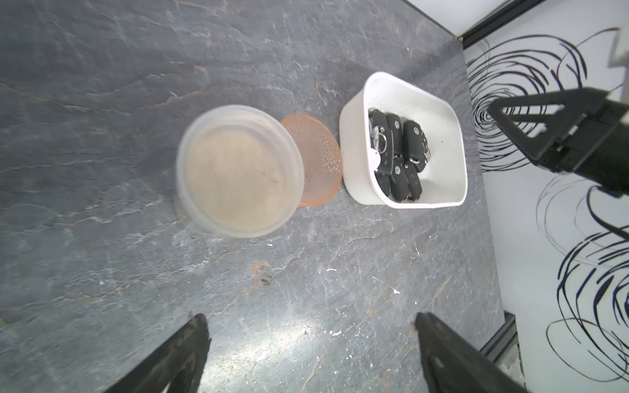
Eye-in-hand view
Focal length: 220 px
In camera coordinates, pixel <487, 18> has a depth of 58.1 centimetres.
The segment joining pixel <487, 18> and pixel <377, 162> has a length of 61.5 centimetres.
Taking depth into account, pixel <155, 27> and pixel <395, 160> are 33.5 centimetres apart.
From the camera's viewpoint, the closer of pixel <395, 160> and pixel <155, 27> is pixel <155, 27>.
